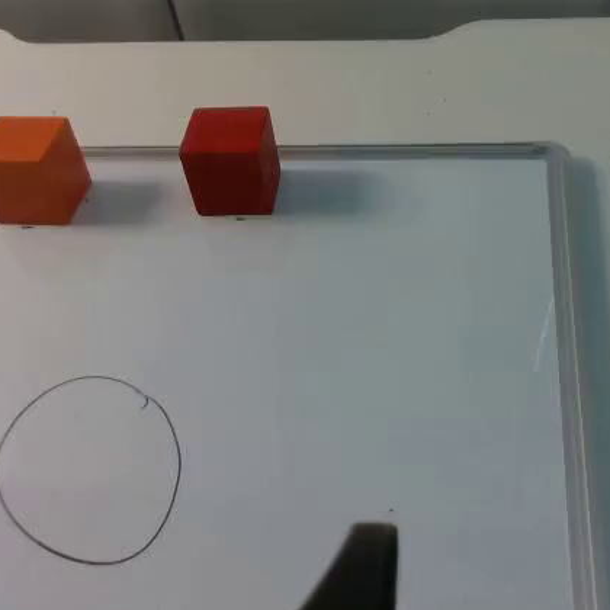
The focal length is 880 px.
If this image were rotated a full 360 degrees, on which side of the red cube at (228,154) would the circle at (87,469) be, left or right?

Left

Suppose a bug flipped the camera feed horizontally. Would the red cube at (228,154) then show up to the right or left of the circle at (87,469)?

Left

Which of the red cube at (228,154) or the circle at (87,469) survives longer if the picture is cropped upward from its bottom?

The red cube

